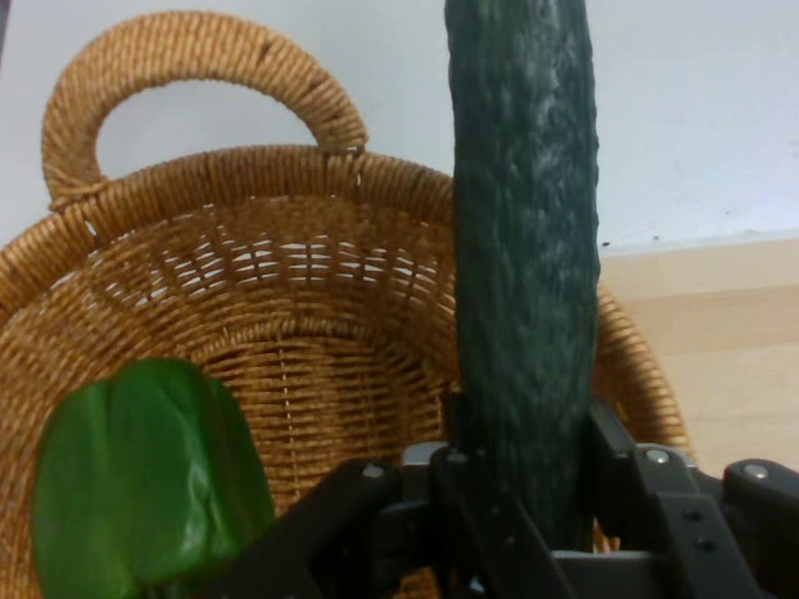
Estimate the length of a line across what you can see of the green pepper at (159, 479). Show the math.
True span ≈ 7.7 cm
Edge pixels: (35, 479), (266, 479)
Span in pixels = 266 - 35 = 231 px
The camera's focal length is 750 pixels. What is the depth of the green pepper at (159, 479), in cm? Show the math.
Depth = focal length * true span / span in pixels = 750 * 7.7 / 231 = 25.0 cm
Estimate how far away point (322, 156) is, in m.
0.260
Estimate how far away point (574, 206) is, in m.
0.150
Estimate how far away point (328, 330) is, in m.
0.313
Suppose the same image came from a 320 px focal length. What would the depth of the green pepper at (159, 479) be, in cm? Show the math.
Depth = focal length * true span / span in pixels = 320 * 7.7 / 231 = 10.7 cm
